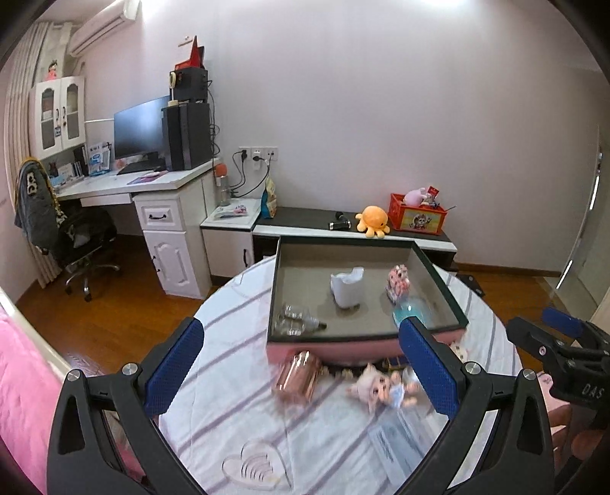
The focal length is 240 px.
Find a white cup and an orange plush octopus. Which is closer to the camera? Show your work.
White cup: at (347, 287), depth ≈ 34.2 cm
Orange plush octopus: at (373, 220), depth ≈ 119.7 cm
Compare the depths: 34.2 < 119.7
Answer: white cup
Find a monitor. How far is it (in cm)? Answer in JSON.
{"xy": [141, 131], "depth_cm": 112.7}
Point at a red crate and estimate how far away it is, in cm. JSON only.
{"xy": [418, 217], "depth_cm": 124.3}
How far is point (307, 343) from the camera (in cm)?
25.6
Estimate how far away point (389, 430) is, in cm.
19.4
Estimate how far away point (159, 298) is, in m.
1.29
